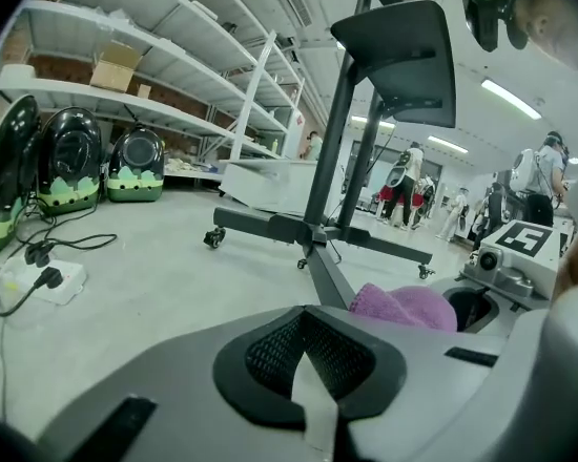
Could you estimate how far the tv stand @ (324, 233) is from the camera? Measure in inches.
13.6 inches.
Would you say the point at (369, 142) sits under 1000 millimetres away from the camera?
Yes.
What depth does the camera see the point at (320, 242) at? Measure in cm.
33.5 centimetres.
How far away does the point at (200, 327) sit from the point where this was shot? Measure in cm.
21.4 centimetres.
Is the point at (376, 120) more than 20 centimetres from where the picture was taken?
Yes.
